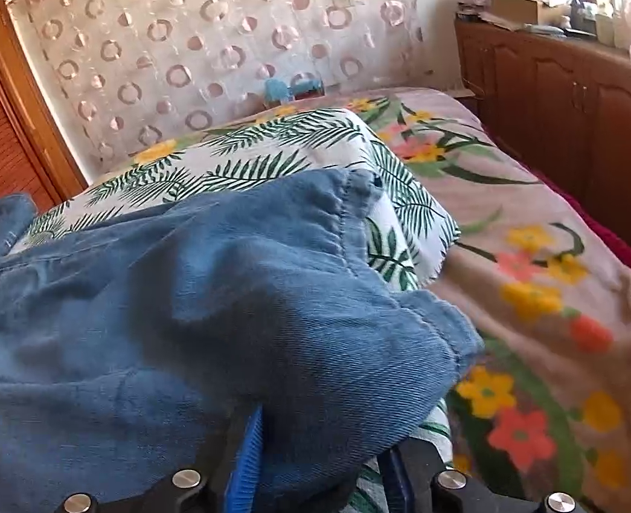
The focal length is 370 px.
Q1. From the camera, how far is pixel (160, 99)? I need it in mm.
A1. 1902mm

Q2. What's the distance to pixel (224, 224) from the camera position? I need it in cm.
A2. 18.2cm

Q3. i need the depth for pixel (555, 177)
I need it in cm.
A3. 120.8cm

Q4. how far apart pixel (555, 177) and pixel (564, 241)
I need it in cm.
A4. 95.8cm

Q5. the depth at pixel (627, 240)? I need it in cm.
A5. 83.2cm

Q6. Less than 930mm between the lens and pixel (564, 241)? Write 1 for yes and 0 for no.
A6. 1

